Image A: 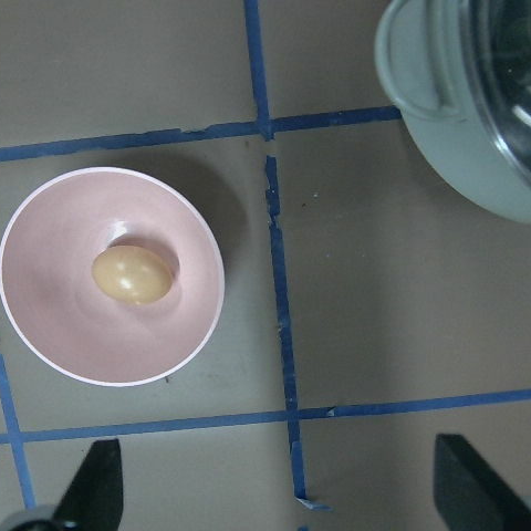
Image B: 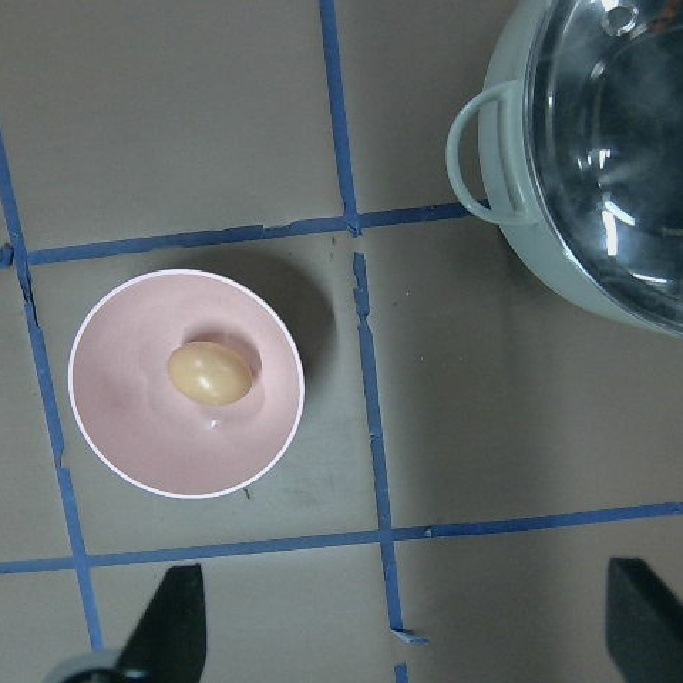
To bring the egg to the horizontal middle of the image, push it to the right.
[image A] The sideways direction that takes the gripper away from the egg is right.
